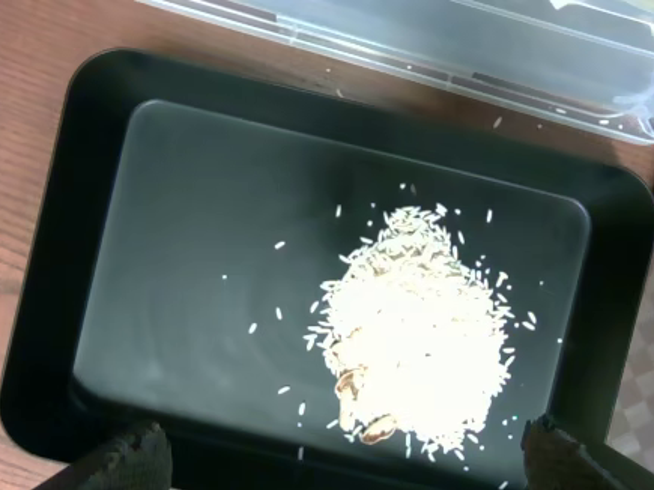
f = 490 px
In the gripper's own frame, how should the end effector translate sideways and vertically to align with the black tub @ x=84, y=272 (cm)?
The in-plane displacement from the gripper axis to the black tub @ x=84, y=272 amounts to 13.0 centimetres to the left and 3.7 centimetres down.
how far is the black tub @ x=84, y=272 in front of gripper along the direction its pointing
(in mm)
Depth-wise, along the approach, the black tub @ x=84, y=272 lies in front of the fingers by 150 millimetres.
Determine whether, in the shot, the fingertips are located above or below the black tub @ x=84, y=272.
The fingertips appear below the black tub @ x=84, y=272 in the shot.
